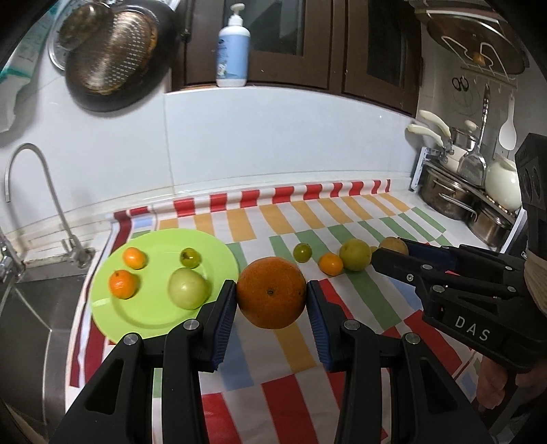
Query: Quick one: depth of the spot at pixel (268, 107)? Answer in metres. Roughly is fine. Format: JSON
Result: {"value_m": 0.35}
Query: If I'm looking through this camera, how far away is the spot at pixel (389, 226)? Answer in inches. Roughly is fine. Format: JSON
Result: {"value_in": 16}
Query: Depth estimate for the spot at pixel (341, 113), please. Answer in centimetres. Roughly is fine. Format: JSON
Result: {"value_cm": 40}
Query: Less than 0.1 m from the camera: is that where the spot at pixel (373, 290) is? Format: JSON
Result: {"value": false}
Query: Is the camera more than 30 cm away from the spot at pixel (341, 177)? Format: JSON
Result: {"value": true}
